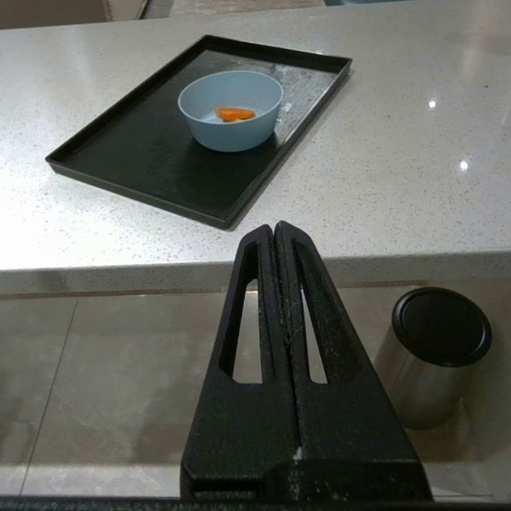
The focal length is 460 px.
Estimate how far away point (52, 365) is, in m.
1.324
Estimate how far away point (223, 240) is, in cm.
43.8
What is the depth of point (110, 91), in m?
0.642
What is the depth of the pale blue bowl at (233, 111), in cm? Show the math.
Actual size ≈ 11.7 cm
Edge pixels: (180, 111), (279, 111)
Apparent size = 279 - 180 = 99 px
Depth = focal length · actual size / apparent size = 460 · 11.7 / 99 = 54.4 cm
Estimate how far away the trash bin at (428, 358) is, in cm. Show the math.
Actual size ≈ 19.0 cm
Edge pixels: (387, 335), (469, 381)
Apparent size = √((469 - 387)² + (381 - 335)²) = 94 px
Depth = focal length · actual size / apparent size = 460 · 19.0 / 94 = 93.0 cm
